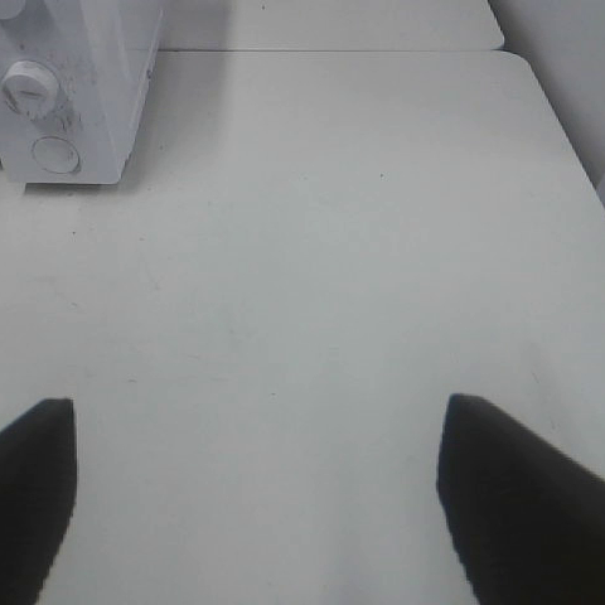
Please report the left/right offset of the microwave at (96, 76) from the gripper. Answer in centimetres. Roughly is fine. Answer in a sentence. Measured sideways from the fingers, the position of the microwave is 11 cm left.
48 cm forward along the gripper axis — would that still leave it short of the microwave? Nope.
